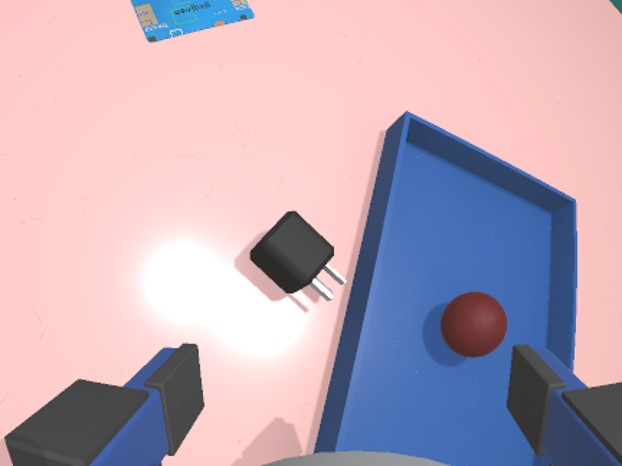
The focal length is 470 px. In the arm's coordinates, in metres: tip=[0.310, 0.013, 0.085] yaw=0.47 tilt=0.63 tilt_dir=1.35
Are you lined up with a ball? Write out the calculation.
Ball: pixel (474, 324)
Where the gripper would land if lowered straight down: (261, 382)
Gap right in the image: about 0.116 m
Gap up in the image: about 0.034 m
Image right, in the arm's axes = (cos(yaw), sin(yaw)) = (cos(0.47), sin(0.47)) = (0.892, 0.453)
Image up, in the arm's axes = (-sin(yaw), cos(yaw)) = (-0.453, 0.892)
Move = gap right * image right + gap up * image up = 0.116 * (0.892, 0.453) + 0.034 * (-0.453, 0.892) = (0.088, 0.083) m
Goal = tip + move = (0.310, 0.013) + (0.088, 0.083) = (0.398, 0.096) m
Distance to move = sqrt(0.088^2 + 0.083^2) = 0.121 m
Lined up (within 0.02 m)? 0.121 >= 0.02, so no
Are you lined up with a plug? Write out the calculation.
Plug: pixel (295, 256)
Where the gripper would land if lowered straight down: (261, 382)
Gap right in the image: about 0.006 m
Gap up in the image: about 0.065 m
Image right, in the arm's axes = (cos(yaw), sin(yaw)) = (cos(0.47), sin(0.47)) = (0.892, 0.453)
Image up, in the arm's axes = (-sin(yaw), cos(yaw)) = (-0.453, 0.892)
Move = gap right * image right + gap up * image up = 0.006 * (0.892, 0.453) + 0.065 * (-0.453, 0.892) = (-0.024, 0.061) m
Goal = tip + move = (0.310, 0.013) + (-0.024, 0.061) = (0.286, 0.074) m
Distance to move = sqrt((-0.024)^2 + 0.061^2) = 0.066 m
Lined up (within 0.02 m)? 0.066 >= 0.02, so no
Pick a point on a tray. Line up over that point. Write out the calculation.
Tray: pixel (428, 263)
Where the gripper would land if lowered straight down: (261, 382)
Gap right in the image: about 0.111 m
Gap up in the image: about 0.081 m
Image right, in the arm's axes = (cos(yaw), sin(yaw)) = (cos(0.47), sin(0.47)) = (0.892, 0.453)
Image up, in the arm's axes = (-sin(yaw), cos(yaw)) = (-0.453, 0.892)
Move = gap right * image right + gap up * image up = 0.111 * (0.892, 0.453) + 0.081 * (-0.453, 0.892) = (0.062, 0.123) m
Goal = tip + move = (0.310, 0.013) + (0.062, 0.123) = (0.372, 0.136) m
Distance to move = sqrt(0.062^2 + 0.123^2) = 0.138 m
Lined up before moving (within 0.02 m)? 0.138 >= 0.02, so no
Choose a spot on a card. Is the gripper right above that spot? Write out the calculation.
Card: pixel (189, 5)
Where the gripper would land if lowered straight down: (261, 382)
Gap right in the image: about -0.079 m
Gap up in the image: about 0.249 m
Image right, in the arm's axes = (cos(yaw), sin(yaw)) = (cos(0.47), sin(0.47)) = (0.892, 0.453)
Image up, in the arm's axes = (-sin(yaw), cos(yaw)) = (-0.453, 0.892)
Move = gap right * image right + gap up * image up = -0.079 * (0.892, 0.453) + 0.249 * (-0.453, 0.892) = (-0.183, 0.186) m
Goal = tip + move = (0.310, 0.013) + (-0.183, 0.186) = (0.127, 0.199) m
Distance to move = sqrt((-0.183)^2 + 0.186^2) = 0.261 m
Lined up (within 0.02 m)? 0.261 >= 0.02, so no
